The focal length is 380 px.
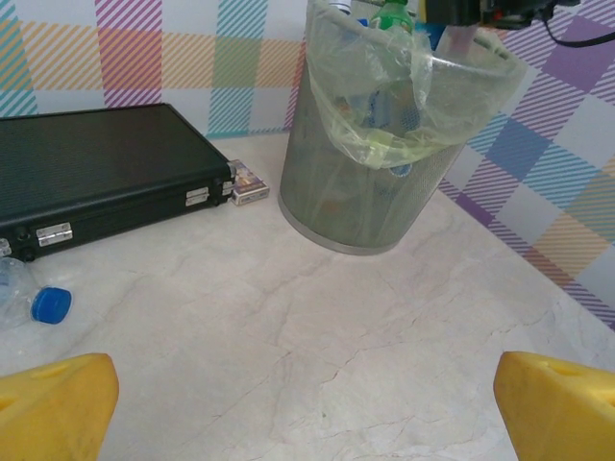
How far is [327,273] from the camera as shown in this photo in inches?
19.93

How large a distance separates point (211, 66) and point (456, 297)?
53.7 cm

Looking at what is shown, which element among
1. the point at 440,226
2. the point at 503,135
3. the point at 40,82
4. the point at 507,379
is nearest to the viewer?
the point at 507,379

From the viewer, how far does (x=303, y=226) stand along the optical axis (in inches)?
21.35

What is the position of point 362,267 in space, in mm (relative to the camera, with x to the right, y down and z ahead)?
(86, 50, 532)

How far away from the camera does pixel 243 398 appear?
1.165 feet

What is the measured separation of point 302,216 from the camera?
1.756ft

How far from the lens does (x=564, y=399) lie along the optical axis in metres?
0.070

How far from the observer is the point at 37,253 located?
15.55 inches

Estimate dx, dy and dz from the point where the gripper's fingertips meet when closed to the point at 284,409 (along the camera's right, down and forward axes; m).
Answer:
(-0.017, 0.134, 0.264)

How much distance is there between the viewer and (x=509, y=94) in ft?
1.325

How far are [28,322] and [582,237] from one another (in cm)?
80.4

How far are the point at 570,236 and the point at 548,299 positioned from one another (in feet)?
0.493

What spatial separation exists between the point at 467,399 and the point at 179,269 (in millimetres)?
360

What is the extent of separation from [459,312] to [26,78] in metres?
0.665

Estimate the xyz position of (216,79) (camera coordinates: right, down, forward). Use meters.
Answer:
(-0.149, -0.266, 0.655)

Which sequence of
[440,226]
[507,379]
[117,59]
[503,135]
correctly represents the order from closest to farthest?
[507,379] < [117,59] < [440,226] < [503,135]

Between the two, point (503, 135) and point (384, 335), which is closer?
point (384, 335)

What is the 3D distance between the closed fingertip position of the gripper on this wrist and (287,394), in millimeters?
303

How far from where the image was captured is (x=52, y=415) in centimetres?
7.1

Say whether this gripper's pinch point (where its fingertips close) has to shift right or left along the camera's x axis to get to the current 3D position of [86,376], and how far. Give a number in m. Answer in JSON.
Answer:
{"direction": "left", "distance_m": 0.048}

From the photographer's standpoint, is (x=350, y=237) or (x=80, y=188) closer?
(x=80, y=188)

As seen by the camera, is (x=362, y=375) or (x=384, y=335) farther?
(x=384, y=335)

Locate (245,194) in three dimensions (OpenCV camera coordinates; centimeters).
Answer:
(-8.3, -5.5, 56.0)

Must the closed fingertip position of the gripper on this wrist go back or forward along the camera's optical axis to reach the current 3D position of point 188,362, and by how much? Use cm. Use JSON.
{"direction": "forward", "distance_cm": 27.4}

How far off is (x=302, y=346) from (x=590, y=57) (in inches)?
24.85

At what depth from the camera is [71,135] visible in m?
0.479
